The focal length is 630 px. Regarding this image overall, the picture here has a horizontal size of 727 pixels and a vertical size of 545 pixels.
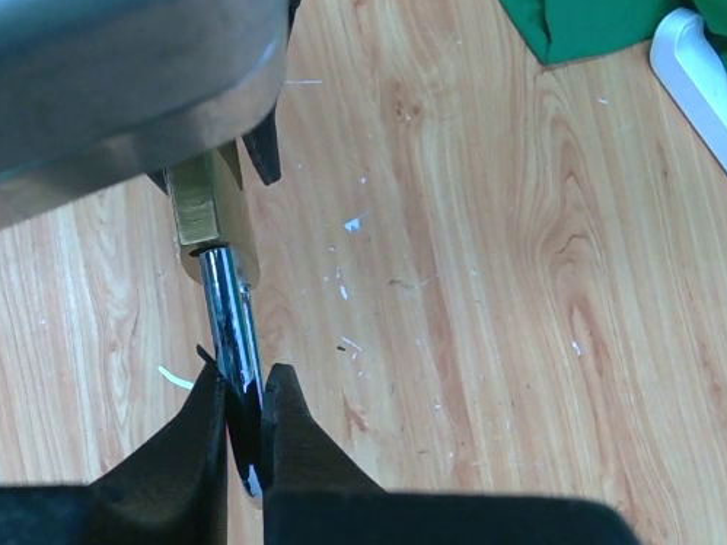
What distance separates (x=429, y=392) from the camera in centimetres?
38.1

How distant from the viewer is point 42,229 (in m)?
0.336

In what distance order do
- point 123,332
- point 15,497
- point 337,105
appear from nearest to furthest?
point 15,497 → point 123,332 → point 337,105

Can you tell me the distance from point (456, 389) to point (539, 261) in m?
0.098

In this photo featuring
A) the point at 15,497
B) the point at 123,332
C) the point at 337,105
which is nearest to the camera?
the point at 15,497

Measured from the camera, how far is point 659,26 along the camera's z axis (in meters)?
0.435

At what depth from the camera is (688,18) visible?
432mm

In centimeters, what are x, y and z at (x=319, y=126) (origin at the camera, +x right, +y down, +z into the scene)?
(-2.8, -8.9, 38.8)

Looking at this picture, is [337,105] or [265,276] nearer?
[265,276]

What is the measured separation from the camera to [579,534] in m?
0.034

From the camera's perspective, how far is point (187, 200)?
0.135 m

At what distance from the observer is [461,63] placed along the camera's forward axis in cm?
41.8

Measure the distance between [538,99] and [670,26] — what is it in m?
0.094

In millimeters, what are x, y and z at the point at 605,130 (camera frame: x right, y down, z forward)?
(156, -93, 438)

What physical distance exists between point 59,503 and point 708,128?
0.491 meters

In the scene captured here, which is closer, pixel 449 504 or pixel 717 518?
pixel 449 504

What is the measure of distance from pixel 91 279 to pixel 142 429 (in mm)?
90

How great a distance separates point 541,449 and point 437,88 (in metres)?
0.234

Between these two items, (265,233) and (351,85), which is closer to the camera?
(265,233)

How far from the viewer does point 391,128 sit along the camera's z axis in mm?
399

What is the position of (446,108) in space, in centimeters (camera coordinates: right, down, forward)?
(5.1, -10.3, 41.1)

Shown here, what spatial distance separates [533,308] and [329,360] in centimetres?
13.4

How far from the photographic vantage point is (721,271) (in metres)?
0.445
